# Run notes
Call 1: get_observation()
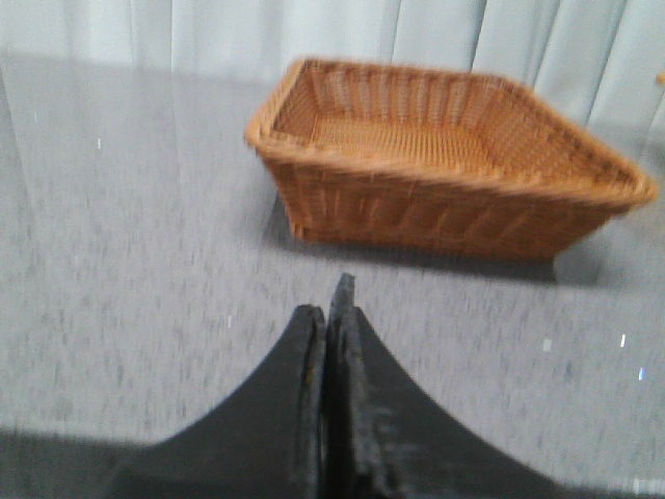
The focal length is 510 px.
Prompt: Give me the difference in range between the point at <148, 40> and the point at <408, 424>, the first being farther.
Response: 66.6 cm.

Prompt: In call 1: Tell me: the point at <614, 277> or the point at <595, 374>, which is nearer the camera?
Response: The point at <595, 374>.

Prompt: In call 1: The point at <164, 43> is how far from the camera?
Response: 73.3 cm.

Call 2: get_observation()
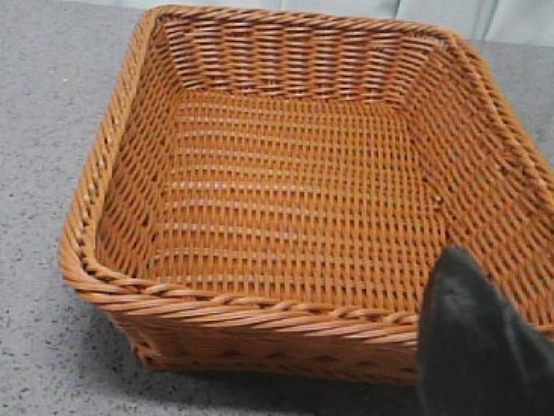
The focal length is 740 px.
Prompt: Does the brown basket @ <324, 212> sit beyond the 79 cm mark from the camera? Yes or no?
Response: No.

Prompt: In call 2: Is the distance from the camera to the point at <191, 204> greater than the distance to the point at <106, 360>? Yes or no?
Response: Yes.

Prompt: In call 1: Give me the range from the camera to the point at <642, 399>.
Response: 22.7 cm.

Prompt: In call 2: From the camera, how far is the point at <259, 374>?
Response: 34.9 cm.

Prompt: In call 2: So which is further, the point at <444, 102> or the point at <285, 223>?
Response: The point at <444, 102>.

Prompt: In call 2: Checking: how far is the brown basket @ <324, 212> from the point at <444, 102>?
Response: 13.7 cm.

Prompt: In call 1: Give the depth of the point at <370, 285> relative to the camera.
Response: 28.7 cm.

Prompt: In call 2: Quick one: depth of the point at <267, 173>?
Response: 47.9 cm.

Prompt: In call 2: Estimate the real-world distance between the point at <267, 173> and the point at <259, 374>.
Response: 16.3 cm.

